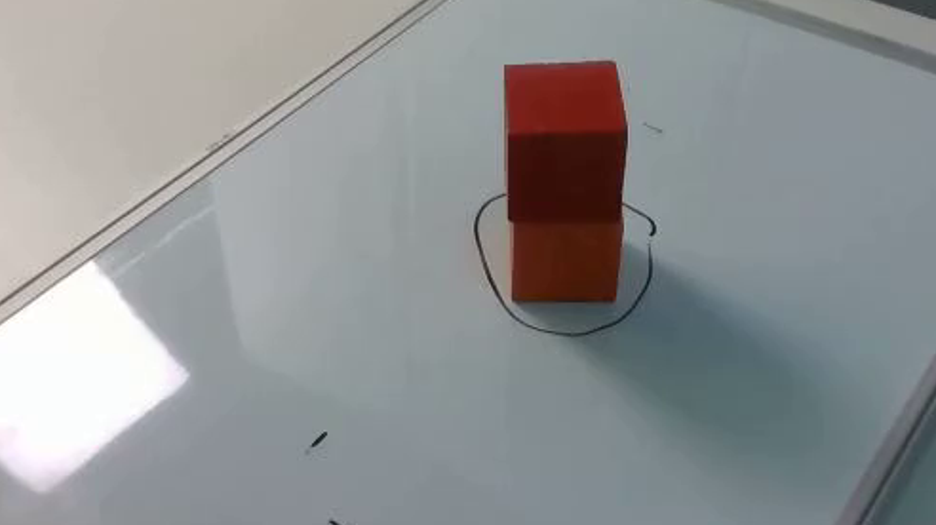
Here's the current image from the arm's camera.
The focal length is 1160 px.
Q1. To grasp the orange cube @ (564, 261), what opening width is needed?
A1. 0.048 m

